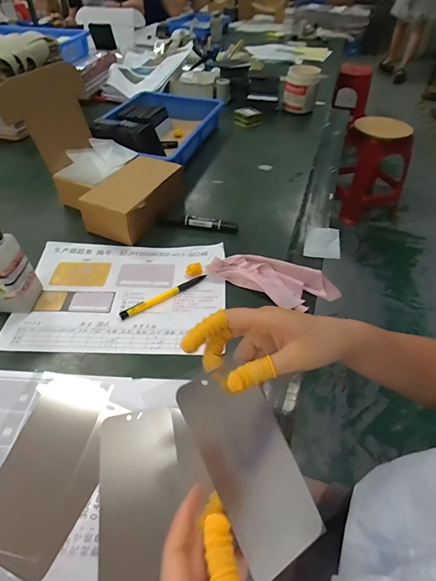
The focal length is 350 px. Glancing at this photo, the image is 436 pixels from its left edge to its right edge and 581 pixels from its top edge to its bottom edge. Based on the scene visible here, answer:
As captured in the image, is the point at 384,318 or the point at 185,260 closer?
the point at 185,260

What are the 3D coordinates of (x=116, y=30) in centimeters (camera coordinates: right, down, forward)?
(-36.4, -93.2, 124.4)

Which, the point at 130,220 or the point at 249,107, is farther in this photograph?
the point at 249,107

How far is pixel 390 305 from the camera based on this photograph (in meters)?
1.487

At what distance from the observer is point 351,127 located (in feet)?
5.234

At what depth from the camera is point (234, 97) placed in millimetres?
1019

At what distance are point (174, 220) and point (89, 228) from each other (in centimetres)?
14.6

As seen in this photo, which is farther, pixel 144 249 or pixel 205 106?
pixel 205 106

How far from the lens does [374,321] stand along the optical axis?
143.5cm

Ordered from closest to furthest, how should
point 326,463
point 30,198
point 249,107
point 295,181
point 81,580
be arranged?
point 81,580 → point 30,198 → point 295,181 → point 249,107 → point 326,463

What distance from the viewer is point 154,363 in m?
0.429

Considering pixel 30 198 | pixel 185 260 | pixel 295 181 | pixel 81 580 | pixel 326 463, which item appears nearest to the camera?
pixel 81 580

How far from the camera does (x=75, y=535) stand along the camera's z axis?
1.008 feet

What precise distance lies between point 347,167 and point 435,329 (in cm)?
95.4

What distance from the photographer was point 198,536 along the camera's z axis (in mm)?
256

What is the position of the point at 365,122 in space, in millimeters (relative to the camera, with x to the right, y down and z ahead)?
(671, -765, 1593)

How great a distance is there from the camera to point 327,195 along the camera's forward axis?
714 millimetres

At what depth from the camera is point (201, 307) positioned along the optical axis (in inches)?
19.41

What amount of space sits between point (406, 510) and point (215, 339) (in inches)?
8.51

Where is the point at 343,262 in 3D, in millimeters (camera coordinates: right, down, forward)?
(533, -121, 1492)

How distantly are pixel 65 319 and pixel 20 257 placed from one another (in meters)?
0.098

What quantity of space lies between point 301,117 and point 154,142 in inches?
19.11

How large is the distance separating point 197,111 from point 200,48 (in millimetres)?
280
